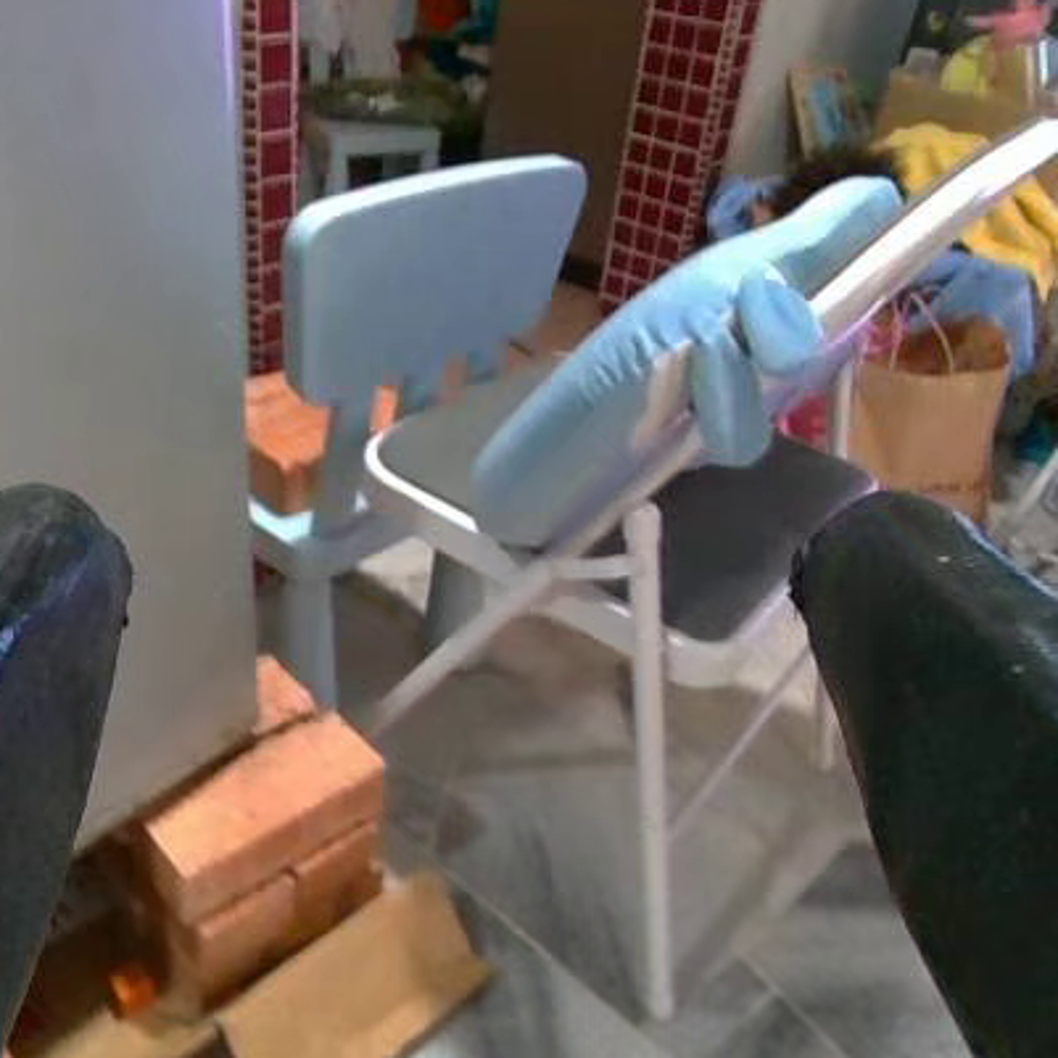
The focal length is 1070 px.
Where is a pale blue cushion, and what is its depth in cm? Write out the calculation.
Location: (550, 460)
Edges: (638, 297), (763, 447)
Apparent span = sqrt((763 - 638)**2 + (447 - 297)**2) = 195 px
Physical span ~ 12.7 cm
Distance = focal length * physical span / apparent span = 1070 * 12.7 / 195 = 69.7 cm
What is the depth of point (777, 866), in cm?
108.2
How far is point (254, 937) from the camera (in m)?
0.90
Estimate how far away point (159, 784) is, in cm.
85.9
